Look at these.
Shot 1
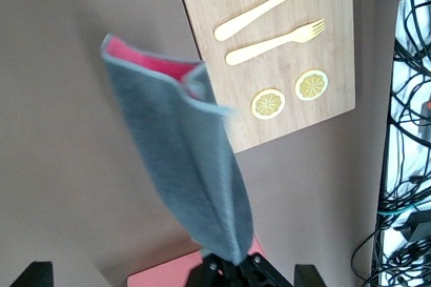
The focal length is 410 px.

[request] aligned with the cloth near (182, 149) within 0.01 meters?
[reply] No.
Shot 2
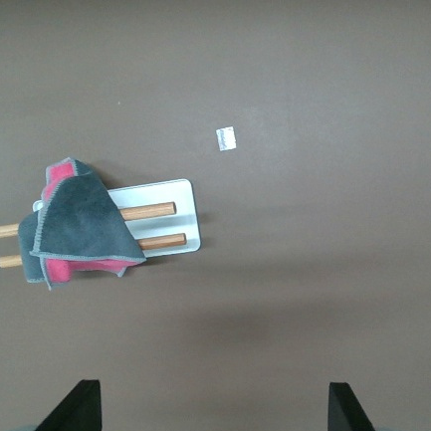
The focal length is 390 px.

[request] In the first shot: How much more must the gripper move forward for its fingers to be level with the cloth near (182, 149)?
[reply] 0.142 meters.
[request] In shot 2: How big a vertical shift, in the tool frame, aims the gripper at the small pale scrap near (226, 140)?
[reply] 0.173 meters up.
